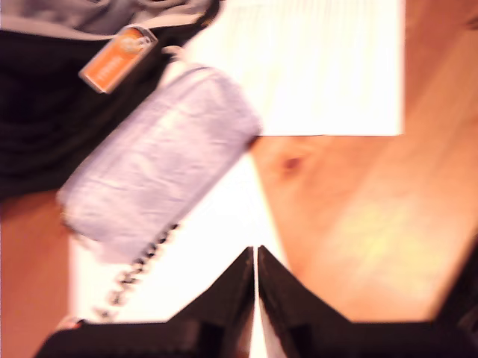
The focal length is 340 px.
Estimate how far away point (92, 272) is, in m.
0.337
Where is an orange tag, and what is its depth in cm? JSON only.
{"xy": [131, 44], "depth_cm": 44.0}
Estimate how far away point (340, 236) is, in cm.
27.7
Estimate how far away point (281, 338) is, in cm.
8.3
